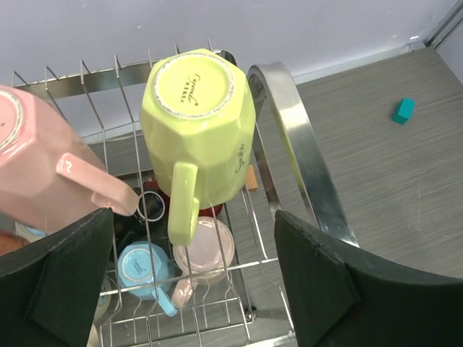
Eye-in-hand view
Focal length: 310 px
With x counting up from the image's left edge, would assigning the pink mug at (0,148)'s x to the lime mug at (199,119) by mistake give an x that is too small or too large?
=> too small
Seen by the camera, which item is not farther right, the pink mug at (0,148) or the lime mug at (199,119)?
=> the pink mug
